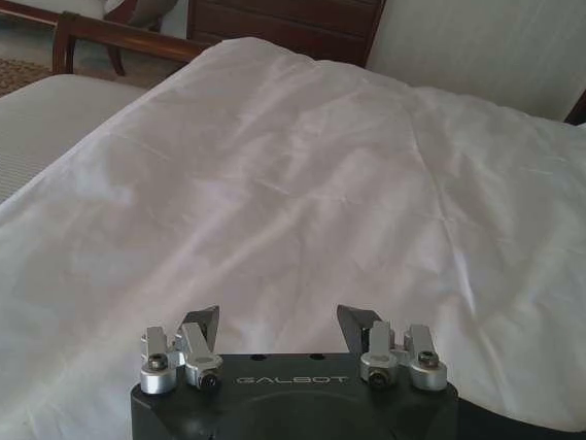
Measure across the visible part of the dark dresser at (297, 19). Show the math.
Physical span ≈ 114.5 cm
Edges: (188, 19), (379, 19)
Span in pixels = 379 − 188 = 191 px
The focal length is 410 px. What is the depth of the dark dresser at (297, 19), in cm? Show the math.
Depth = focal length × physical span ÷ span in pixels = 410 × 114.5 ÷ 191 = 245.8 cm
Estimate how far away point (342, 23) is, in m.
2.381
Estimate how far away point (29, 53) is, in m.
2.495
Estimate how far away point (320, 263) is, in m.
0.420
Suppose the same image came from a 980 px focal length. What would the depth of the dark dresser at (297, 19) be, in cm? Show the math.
Depth = focal length × physical span ÷ span in pixels = 980 × 114.5 ÷ 191 = 587.5 cm
